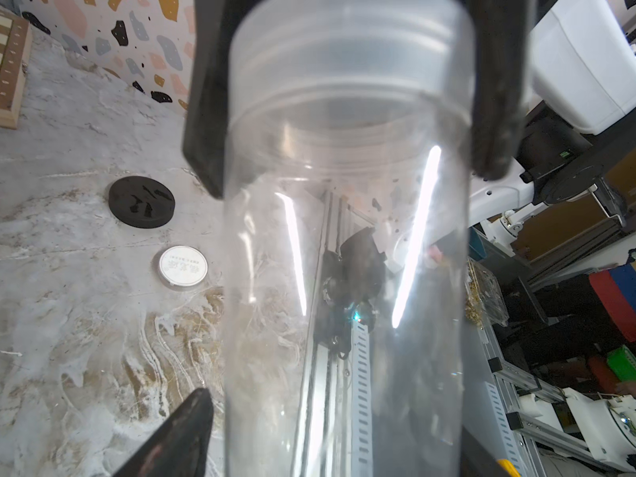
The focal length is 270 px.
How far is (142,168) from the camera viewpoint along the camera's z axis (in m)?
0.456

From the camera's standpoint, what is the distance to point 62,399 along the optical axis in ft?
0.814

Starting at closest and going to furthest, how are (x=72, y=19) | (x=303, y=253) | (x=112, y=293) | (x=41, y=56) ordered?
1. (x=303, y=253)
2. (x=112, y=293)
3. (x=41, y=56)
4. (x=72, y=19)

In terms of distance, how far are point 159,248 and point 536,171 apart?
0.496 meters

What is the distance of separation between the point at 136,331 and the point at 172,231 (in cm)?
15.4

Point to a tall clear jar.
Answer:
(348, 289)

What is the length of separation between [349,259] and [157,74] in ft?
2.359

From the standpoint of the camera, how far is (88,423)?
0.812ft

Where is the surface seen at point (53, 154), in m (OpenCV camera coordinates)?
(-0.388, -0.116, 0.388)

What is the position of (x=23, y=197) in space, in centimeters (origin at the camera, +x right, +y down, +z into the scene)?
(-37.7, -4.9, 33.5)

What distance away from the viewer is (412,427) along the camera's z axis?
5.1 cm

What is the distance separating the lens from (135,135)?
490mm

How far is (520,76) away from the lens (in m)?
0.050

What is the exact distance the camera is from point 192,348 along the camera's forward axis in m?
0.334

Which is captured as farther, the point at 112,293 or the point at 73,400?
the point at 112,293

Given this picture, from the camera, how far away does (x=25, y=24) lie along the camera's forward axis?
0.451m

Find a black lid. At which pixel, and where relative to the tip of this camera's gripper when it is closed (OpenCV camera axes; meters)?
(141,202), offset (-0.265, -0.104, 0.308)

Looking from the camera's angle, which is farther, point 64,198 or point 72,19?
point 72,19

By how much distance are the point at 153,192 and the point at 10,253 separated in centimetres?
17.7
